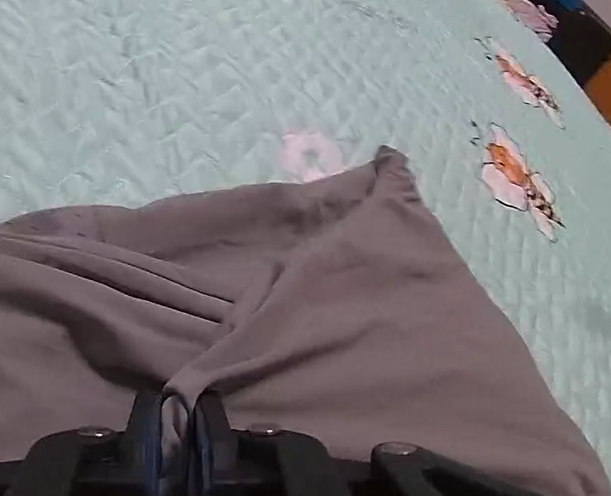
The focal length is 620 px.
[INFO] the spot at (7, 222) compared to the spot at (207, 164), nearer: the spot at (7, 222)
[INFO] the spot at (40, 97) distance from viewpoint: 24.4 cm
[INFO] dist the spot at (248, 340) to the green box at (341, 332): not visible
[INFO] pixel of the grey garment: (252, 291)
